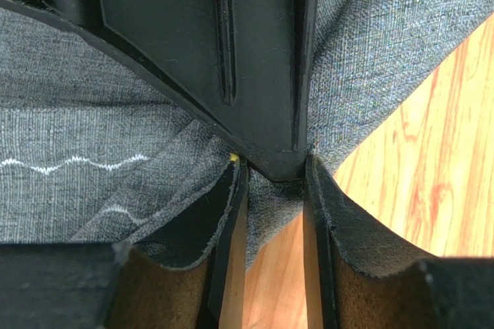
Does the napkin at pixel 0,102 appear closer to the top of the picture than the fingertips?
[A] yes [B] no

[A] yes

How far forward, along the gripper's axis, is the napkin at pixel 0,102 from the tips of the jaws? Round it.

1 in

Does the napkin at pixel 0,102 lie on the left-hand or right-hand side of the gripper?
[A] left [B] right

[A] left

